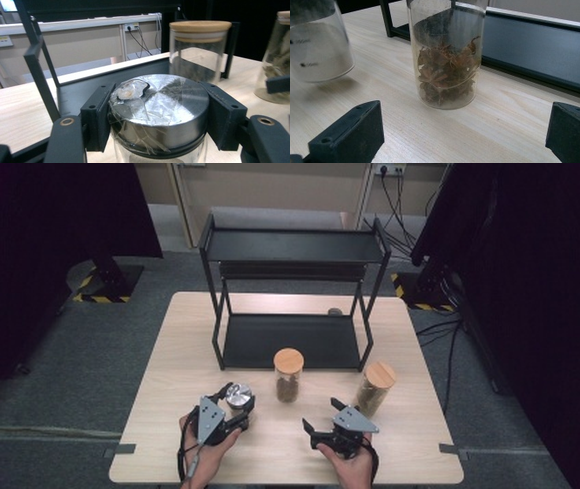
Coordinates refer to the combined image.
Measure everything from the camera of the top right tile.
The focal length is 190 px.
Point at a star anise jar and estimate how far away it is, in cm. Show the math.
Location: (447, 57)
Edges: (412, 50), (481, 50)
Apparent size = 481 − 412 = 69 px
Actual size ≈ 6.3 cm
Depth = focal length × actual size ÷ apparent size = 190 × 6.3 ÷ 69 = 17.3 cm
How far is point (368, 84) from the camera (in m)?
0.222
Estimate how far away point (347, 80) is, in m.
0.230
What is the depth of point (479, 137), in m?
0.161
